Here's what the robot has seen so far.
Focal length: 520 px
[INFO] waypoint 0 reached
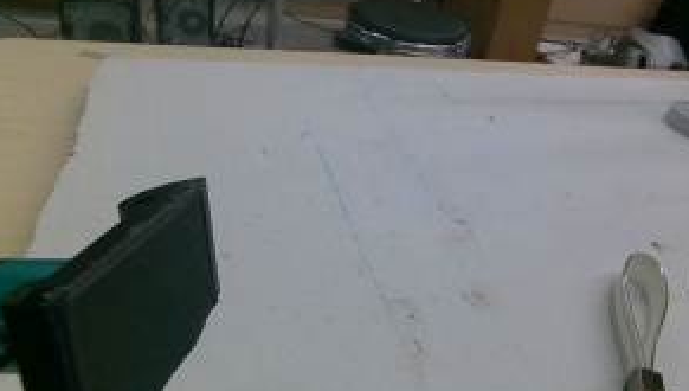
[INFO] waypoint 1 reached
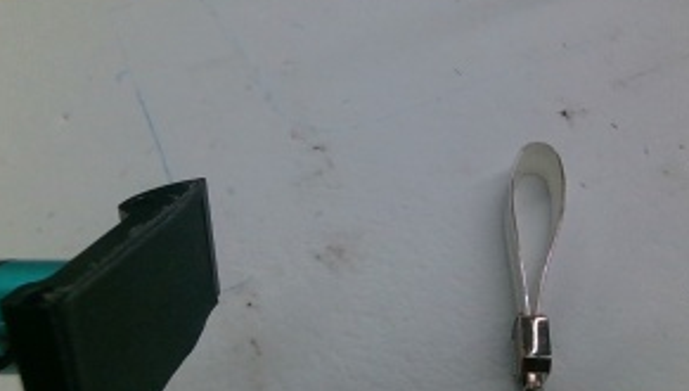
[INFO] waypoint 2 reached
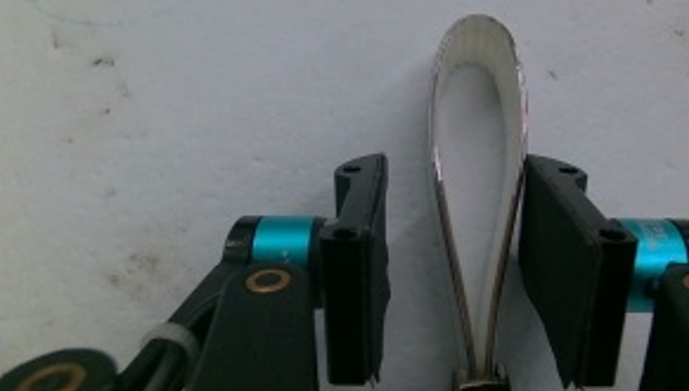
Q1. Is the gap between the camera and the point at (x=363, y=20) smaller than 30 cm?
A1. Yep.

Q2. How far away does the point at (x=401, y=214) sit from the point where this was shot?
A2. 11.4 cm.

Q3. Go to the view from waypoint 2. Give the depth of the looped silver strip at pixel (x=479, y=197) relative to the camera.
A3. 11.4 cm.

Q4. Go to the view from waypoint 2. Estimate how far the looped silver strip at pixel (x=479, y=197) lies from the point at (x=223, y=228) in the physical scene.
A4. 5.7 cm.

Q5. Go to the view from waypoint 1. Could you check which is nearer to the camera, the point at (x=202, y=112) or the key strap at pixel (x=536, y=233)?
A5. The key strap at pixel (x=536, y=233).

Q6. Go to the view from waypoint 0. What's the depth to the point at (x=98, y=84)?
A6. 35.4 cm.

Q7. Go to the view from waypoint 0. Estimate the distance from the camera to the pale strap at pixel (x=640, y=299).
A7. 22.5 cm.

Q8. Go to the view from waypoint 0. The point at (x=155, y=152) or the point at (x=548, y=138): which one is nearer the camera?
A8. The point at (x=155, y=152).

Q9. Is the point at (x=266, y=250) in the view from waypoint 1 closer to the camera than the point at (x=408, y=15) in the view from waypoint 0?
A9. Yep.

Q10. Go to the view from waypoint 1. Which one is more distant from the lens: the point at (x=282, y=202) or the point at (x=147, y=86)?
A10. The point at (x=147, y=86).

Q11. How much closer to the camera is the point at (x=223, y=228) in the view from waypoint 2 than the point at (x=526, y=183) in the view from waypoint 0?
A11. 19.6 cm.

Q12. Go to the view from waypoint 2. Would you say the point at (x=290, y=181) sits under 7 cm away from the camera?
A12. Nope.

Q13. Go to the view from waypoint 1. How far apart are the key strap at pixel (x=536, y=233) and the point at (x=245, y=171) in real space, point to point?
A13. 12.0 cm.

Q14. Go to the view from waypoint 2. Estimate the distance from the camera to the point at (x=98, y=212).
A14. 12.1 cm.

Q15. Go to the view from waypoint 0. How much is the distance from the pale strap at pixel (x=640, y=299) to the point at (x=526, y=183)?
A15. 10.7 cm.

